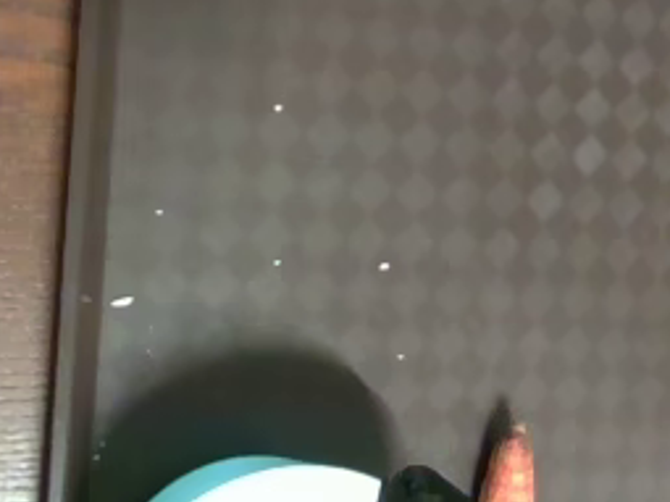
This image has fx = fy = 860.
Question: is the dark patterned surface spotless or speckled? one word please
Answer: speckled

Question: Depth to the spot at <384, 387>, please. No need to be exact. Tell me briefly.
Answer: 0.31 m from the camera.

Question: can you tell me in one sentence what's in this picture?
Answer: a dark tray with a diamond pattern and some white specks sits on a wooden surface, with part of a round teal and white item and a reddish-orange pointed thing at the bottom edge.

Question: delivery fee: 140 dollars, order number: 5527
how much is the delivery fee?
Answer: 140 dollars

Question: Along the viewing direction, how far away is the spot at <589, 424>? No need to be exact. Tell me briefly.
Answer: About 0.35 m.

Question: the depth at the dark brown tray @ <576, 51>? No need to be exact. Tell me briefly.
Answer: Maybe 0.34 m.

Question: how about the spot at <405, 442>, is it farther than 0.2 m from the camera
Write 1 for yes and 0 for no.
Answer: 1

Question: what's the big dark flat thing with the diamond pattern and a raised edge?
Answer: a tray

